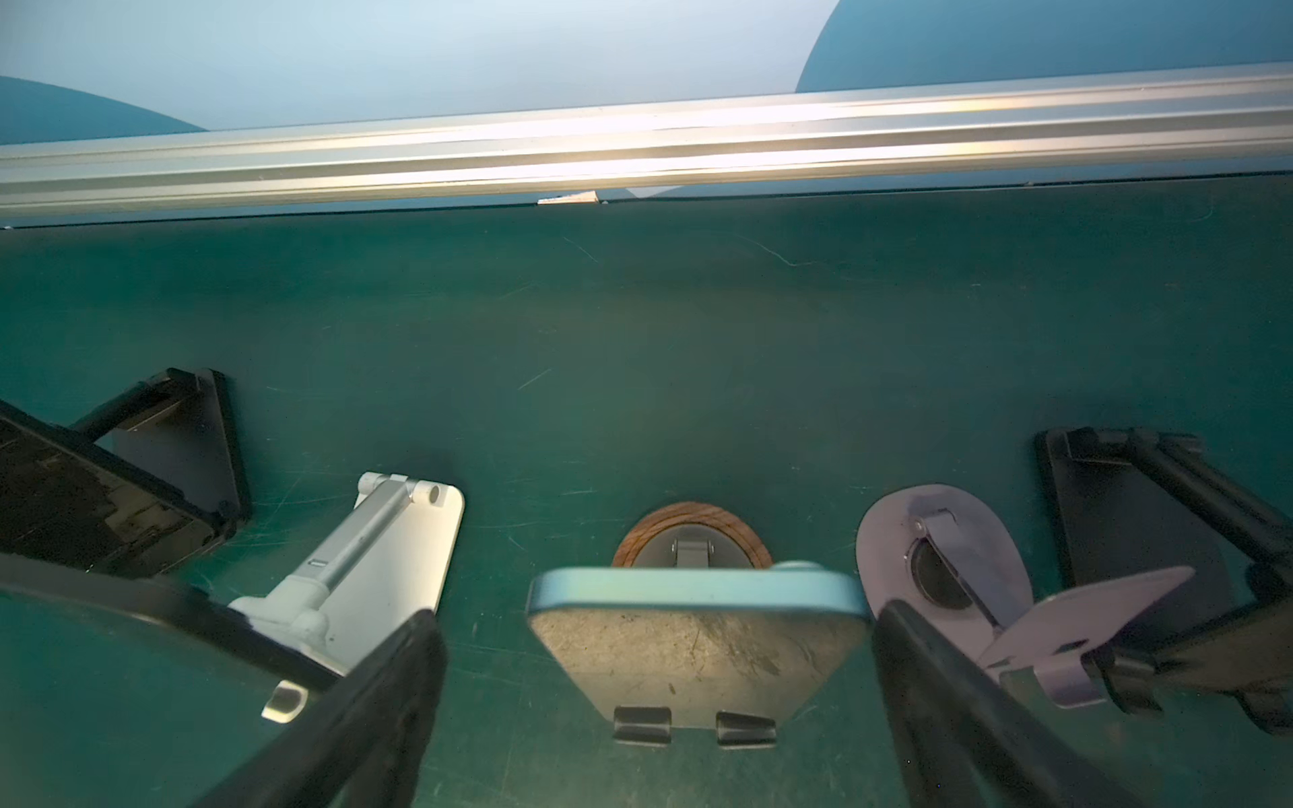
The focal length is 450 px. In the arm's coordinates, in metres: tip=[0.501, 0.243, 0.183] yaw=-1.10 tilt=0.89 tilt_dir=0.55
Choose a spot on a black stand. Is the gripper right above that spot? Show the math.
Black stand: pixel (1147, 506)
Where the gripper would land: (644, 629)
Gap right in the picture ≈ 0.249 m
Gap up in the picture ≈ 0.039 m
Picture right, in the arm's axes = (cos(yaw), sin(yaw)) = (cos(-1.10), sin(-1.10)) = (0.454, -0.891)
Picture up, in the arm's axes = (-sin(yaw), cos(yaw)) = (0.891, 0.454)
Move = gap right * picture right + gap up * picture up = 0.249 * (0.454, -0.891) + 0.039 * (0.891, 0.454) = (0.148, -0.204) m
Goal = tip + move = (0.501, 0.243) + (0.148, -0.204) = (0.649, 0.039) m
Length of the move = sqrt(0.148^2 + (-0.204)^2) = 0.252 m
Lined up (within 0.02 m)? 0.252 >= 0.02, so no
